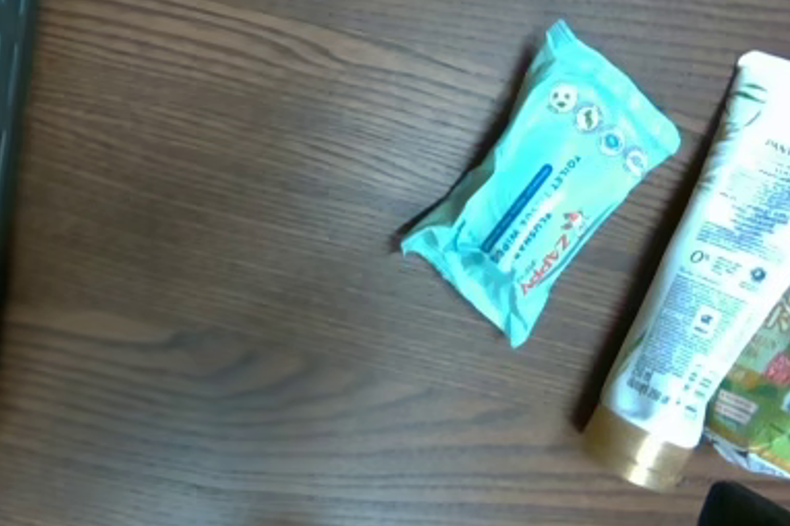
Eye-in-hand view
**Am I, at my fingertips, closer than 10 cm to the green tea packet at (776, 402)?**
no

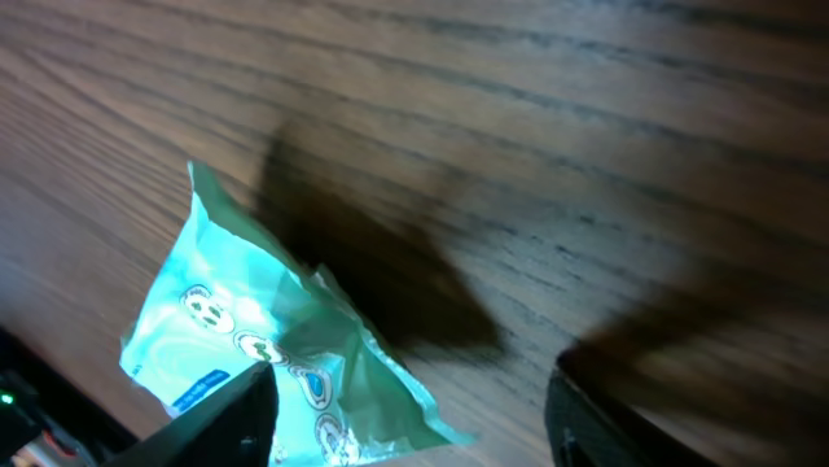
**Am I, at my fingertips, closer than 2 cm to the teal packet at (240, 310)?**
no

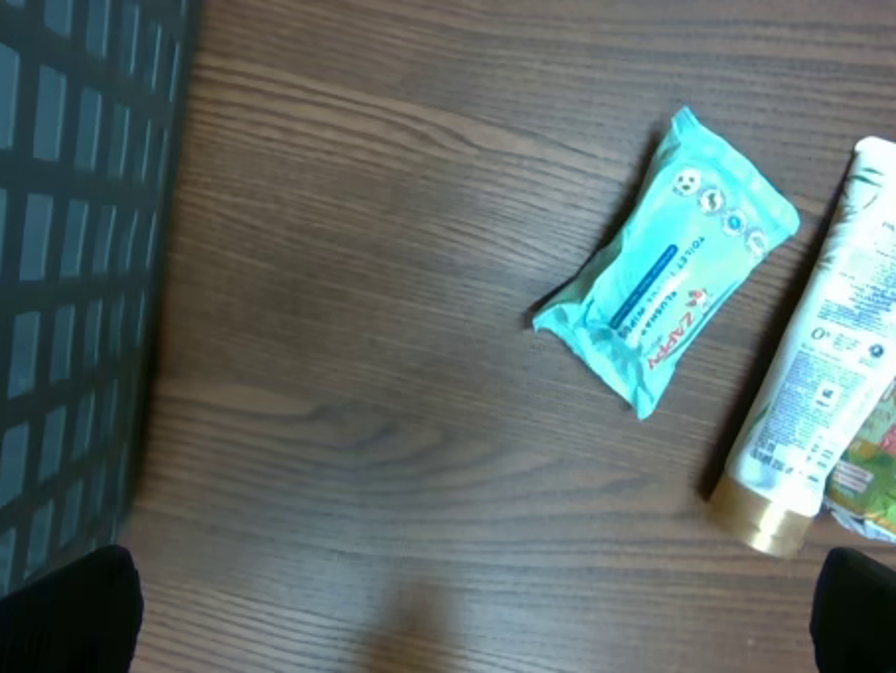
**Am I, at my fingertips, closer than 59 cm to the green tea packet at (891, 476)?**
yes

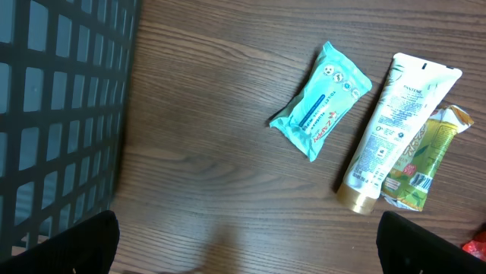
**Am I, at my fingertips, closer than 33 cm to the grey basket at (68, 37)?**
yes

